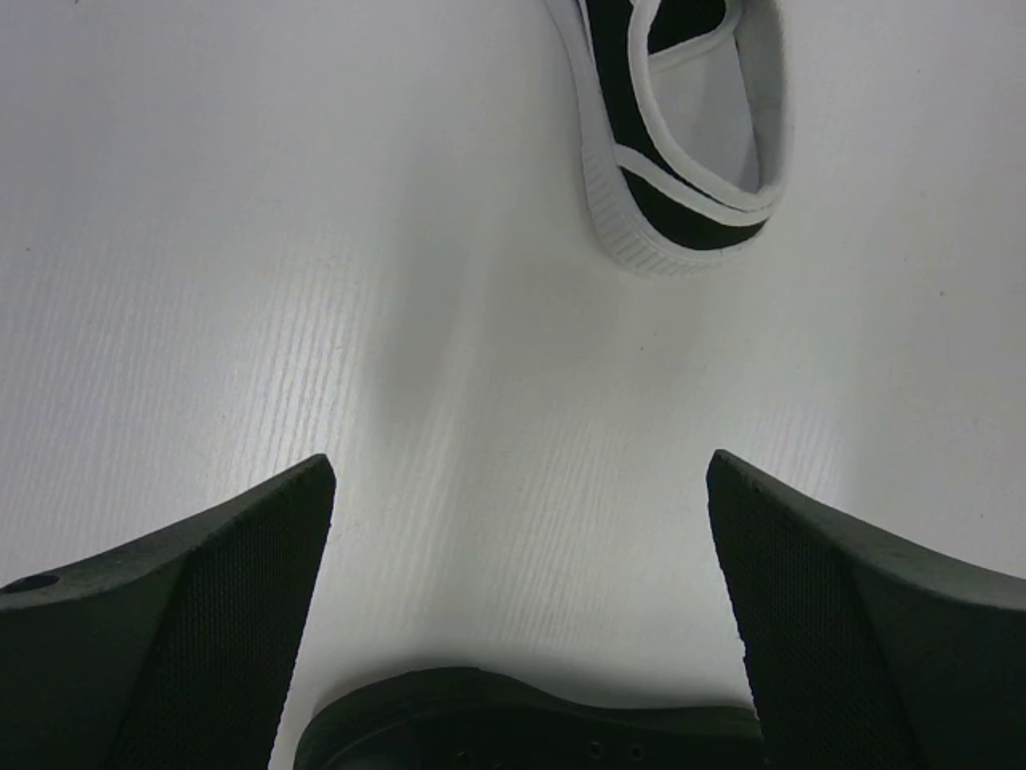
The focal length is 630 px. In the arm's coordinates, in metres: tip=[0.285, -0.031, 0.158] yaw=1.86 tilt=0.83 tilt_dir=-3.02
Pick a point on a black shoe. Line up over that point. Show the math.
Black shoe: pixel (443, 717)
Going straight down, the gripper lands at: (463, 408)
Gap right in the picture ≈ -0.013 m
Gap up in the picture ≈ -0.135 m
Picture right, in the arm's axes = (cos(yaw), sin(yaw)) = (cos(1.86), sin(1.86)) = (-0.285, 0.958)
Picture up, in the arm's axes = (-sin(yaw), cos(yaw)) = (-0.958, -0.285)
Move = gap right * picture right + gap up * picture up = -0.013 * (-0.285, 0.958) + (-0.135) * (-0.958, -0.285) = (0.133, 0.026) m
Target = tip + move = (0.285, -0.031) + (0.133, 0.026) = (0.418, -0.005) m
Distance to move = sqrt(0.133^2 + 0.026^2) = 0.136 m
Lined up before moving (within 0.02 m)? 0.136 >= 0.02, so no
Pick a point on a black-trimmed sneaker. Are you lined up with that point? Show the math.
Black-trimmed sneaker: pixel (678, 79)
Going straight down, the gripper lands at: (463, 408)
Gap right in the picture ≈ 0.087 m
Gap up in the picture ≈ 0.139 m
Picture right, in the arm's axes = (cos(yaw), sin(yaw)) = (cos(1.86), sin(1.86)) = (-0.285, 0.958)
Picture up, in the arm's axes = (-sin(yaw), cos(yaw)) = (-0.958, -0.285)
Move = gap right * picture right + gap up * picture up = 0.087 * (-0.285, 0.958) + 0.139 * (-0.958, -0.285) = (-0.158, 0.044) m
Target = tip + move = (0.285, -0.031) + (-0.158, 0.044) = (0.127, 0.013) m
Distance to move = sqrt((-0.158)^2 + 0.044^2) = 0.164 m
Lined up (within 0.02 m)? 0.164 >= 0.02, so no
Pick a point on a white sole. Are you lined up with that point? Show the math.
White sole: pixel (629, 236)
Going straight down, the gripper lands at: (463, 408)
Gap right in the picture ≈ 0.068 m
Gap up in the picture ≈ 0.075 m
Picture right, in the arm's axes = (cos(yaw), sin(yaw)) = (cos(1.86), sin(1.86)) = (-0.285, 0.958)
Picture up, in the arm's axes = (-sin(yaw), cos(yaw)) = (-0.958, -0.285)
Move = gap right * picture right + gap up * picture up = 0.068 * (-0.285, 0.958) + 0.075 * (-0.958, -0.285) = (-0.091, 0.044) m
Target = tip + move = (0.285, -0.031) + (-0.091, 0.044) = (0.194, 0.013) m
Distance to move = sqrt((-0.091)^2 + 0.044^2) = 0.101 m
Lined up (within 0.02 m)? 0.101 >= 0.02, so no
